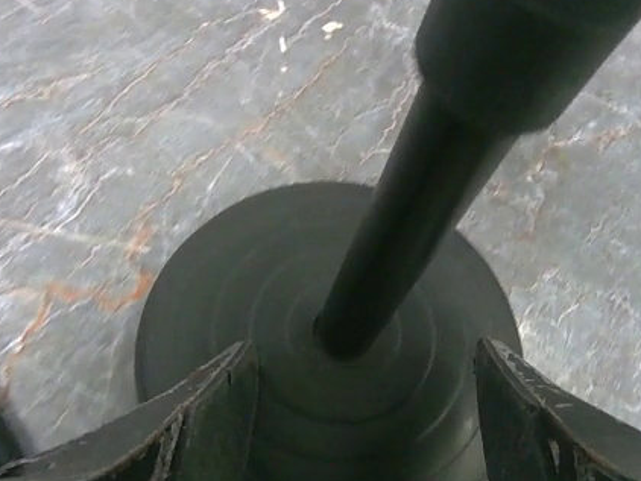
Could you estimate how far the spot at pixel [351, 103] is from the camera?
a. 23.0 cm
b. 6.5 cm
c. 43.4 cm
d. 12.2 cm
a. 23.0 cm
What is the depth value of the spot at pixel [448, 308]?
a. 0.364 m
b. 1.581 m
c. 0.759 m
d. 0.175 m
d. 0.175 m
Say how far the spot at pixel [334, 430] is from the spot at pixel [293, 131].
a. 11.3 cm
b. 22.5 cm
a. 11.3 cm
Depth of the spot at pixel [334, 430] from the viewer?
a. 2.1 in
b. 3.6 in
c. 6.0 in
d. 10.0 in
c. 6.0 in
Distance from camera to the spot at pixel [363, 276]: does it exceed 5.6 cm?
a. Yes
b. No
a. Yes
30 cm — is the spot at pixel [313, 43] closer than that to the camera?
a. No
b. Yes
b. Yes
